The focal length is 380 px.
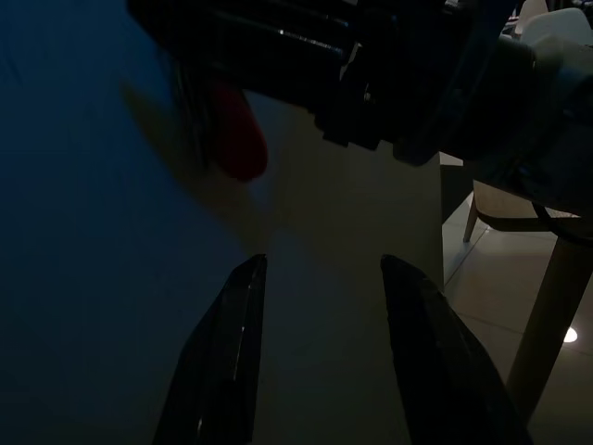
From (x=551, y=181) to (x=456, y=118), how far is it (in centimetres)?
4.8

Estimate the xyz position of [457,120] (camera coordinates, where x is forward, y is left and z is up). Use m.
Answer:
(0.122, -0.051, 0.033)

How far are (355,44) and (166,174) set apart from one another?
10.3 cm

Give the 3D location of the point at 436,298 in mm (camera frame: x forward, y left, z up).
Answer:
(83, -30, -17)

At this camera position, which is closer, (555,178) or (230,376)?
(230,376)

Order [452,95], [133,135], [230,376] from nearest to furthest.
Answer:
[230,376] → [452,95] → [133,135]

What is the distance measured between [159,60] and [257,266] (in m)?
0.113

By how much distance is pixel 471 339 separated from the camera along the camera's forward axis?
0.075 meters

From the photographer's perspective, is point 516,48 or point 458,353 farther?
point 516,48

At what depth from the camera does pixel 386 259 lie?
0.108 metres

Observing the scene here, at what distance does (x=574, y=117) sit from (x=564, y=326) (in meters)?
0.555

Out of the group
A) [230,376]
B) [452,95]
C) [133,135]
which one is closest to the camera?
[230,376]

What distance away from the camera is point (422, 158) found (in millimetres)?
137

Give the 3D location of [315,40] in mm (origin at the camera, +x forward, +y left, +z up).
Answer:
(104, -4, 50)

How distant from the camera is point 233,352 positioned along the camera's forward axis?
0.073 m

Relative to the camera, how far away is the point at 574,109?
0.120m

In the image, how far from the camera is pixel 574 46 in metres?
0.123

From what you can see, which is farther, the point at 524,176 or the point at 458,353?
the point at 524,176

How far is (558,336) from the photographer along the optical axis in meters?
0.558

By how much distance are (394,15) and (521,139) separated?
0.210 ft

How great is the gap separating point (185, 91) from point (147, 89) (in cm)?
1.6

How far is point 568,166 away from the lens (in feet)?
0.431

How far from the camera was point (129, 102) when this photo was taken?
6.04 inches
